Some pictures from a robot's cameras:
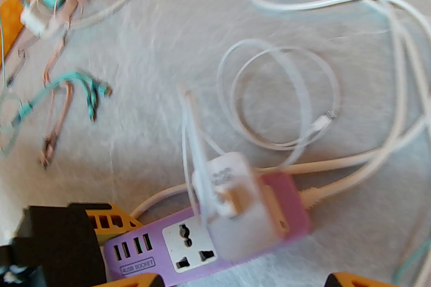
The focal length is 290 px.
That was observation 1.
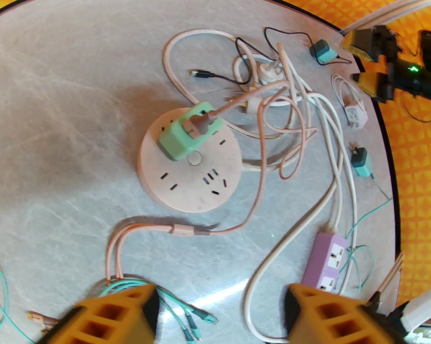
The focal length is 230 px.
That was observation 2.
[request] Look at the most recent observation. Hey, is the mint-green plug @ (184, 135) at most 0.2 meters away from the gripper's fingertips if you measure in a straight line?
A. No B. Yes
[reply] B.
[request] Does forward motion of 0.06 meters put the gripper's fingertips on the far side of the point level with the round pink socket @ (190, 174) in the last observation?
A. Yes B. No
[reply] B.
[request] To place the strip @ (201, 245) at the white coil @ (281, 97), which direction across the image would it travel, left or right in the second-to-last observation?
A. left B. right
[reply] B.
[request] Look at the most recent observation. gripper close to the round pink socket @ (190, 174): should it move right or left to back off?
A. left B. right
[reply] B.
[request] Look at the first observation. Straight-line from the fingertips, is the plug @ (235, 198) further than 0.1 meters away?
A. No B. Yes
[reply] A.
